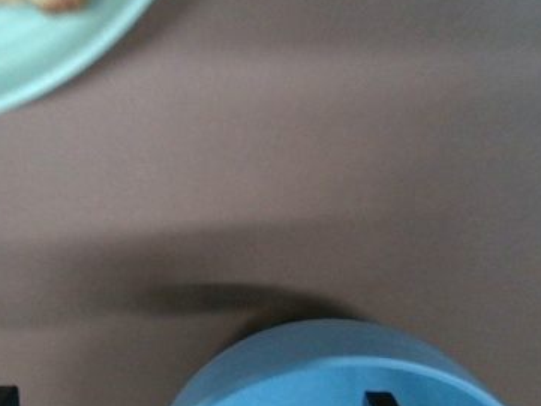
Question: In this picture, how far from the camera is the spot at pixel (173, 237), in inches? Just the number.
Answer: 8

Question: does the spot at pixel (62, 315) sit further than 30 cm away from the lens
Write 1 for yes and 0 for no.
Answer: 0

